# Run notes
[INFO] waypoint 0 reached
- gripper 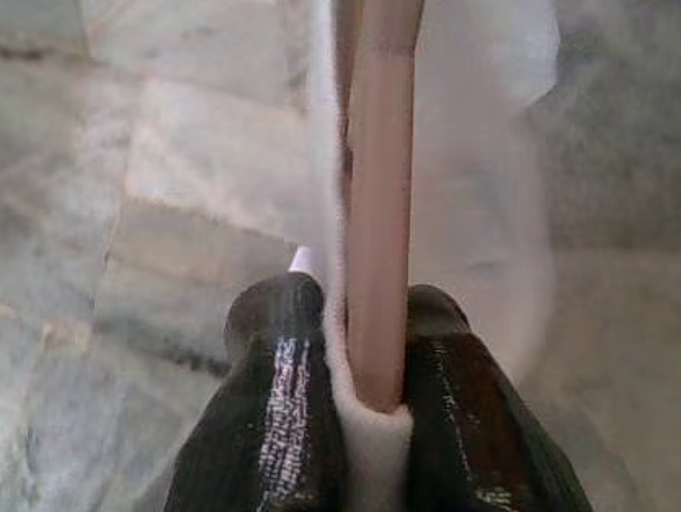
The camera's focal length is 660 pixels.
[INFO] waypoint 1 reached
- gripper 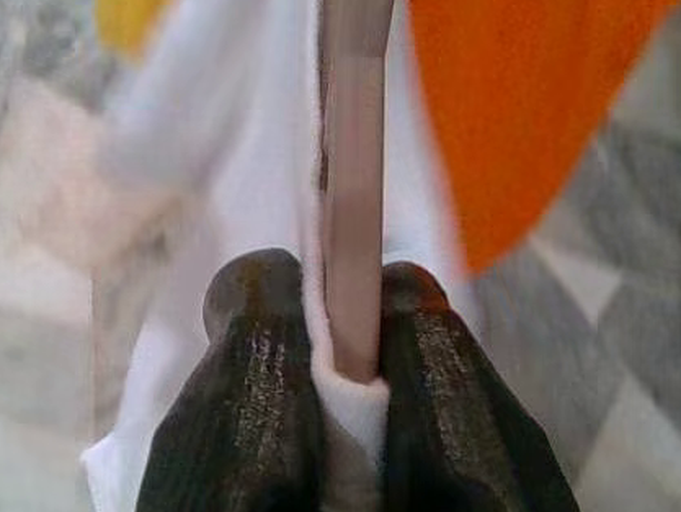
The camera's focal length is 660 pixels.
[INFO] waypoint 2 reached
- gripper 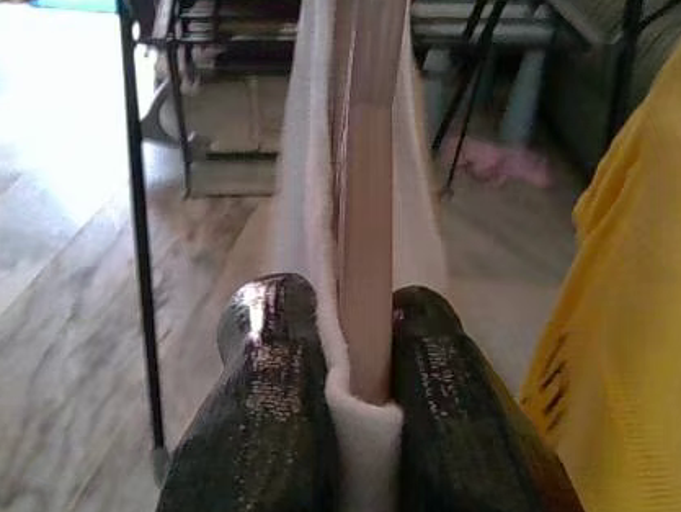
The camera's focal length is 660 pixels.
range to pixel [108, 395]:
96.4 cm.
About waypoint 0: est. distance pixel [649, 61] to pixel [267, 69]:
45.3 cm.
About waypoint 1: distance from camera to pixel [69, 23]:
104.0 cm.
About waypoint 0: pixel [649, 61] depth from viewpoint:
82.5 cm.
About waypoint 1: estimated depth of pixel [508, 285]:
90.2 cm.
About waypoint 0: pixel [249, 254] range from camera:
70.7 cm.
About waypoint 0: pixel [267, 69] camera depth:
78.2 cm.
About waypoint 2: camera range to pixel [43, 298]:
110.1 cm.
